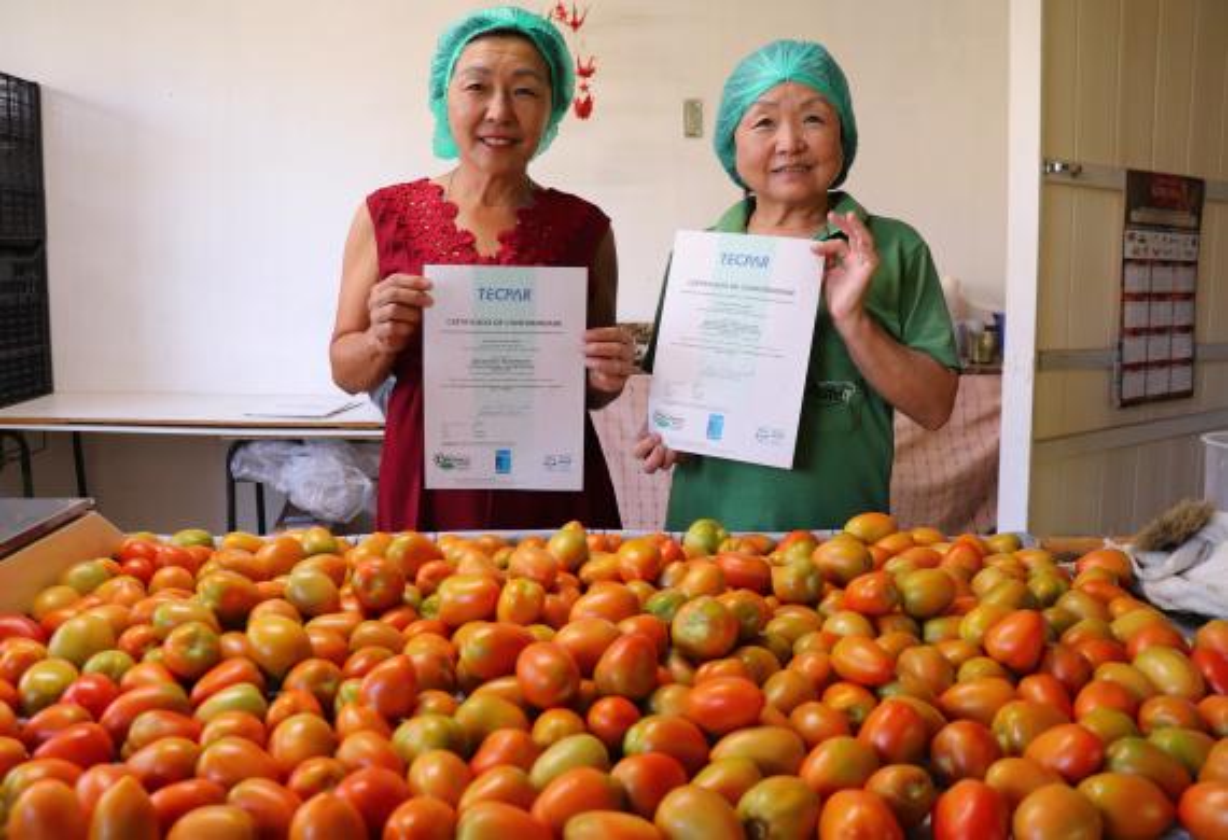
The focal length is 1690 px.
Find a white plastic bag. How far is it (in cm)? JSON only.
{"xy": [315, 474], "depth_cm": 362.4}
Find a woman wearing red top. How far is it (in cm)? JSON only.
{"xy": [477, 227], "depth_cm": 218.8}
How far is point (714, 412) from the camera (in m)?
2.054
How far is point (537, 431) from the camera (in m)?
2.103
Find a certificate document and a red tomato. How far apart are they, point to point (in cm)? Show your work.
Certificate document: pixel (735, 345), depth ~ 204.5 cm
Red tomato: pixel (576, 795), depth ~ 135.4 cm
Difference in the image plane ~ 43.0 cm
Depth difference = 204.5 - 135.4 = 69.1 cm
Distance = sqrt(difference in the image plane**2 + depth difference**2) = sqrt(43.0**2 + 69.1**2) = 81.4 cm
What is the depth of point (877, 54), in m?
4.083
